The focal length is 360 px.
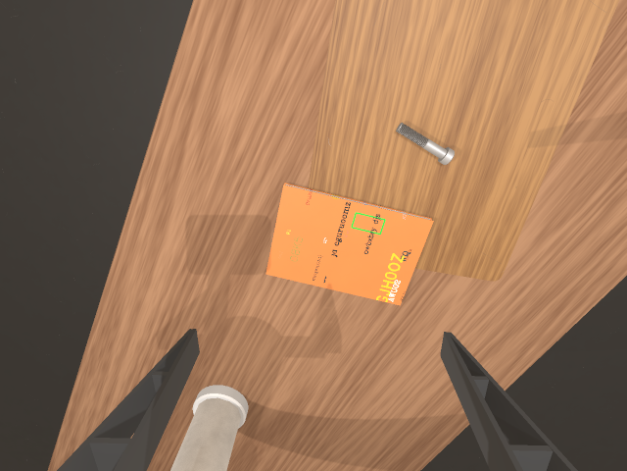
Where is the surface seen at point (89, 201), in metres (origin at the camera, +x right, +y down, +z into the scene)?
(-0.900, -0.136, 1.453)

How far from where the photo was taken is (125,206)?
1.451 m

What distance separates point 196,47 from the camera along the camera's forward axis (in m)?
0.395

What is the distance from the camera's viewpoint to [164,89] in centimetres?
125.8

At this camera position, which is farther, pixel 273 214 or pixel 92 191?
pixel 92 191

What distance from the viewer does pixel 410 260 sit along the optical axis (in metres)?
0.470

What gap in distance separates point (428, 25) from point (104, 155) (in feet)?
4.447

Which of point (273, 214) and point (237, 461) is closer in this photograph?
point (273, 214)

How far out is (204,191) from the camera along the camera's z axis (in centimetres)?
46.2

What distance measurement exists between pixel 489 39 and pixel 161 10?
1157 mm

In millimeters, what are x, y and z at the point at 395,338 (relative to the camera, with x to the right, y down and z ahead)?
(121, 151, 535)

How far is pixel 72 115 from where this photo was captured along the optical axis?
1317 millimetres

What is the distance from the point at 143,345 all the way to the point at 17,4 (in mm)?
1312

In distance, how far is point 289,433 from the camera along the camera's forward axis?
0.635 metres

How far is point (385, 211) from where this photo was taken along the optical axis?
0.445 meters

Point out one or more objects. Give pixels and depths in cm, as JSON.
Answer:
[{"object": "bolt", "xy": [426, 144], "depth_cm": 40.4}, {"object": "book", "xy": [346, 244], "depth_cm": 46.7}]

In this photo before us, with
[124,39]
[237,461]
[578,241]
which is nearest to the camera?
[578,241]

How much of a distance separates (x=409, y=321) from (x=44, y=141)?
1.507m
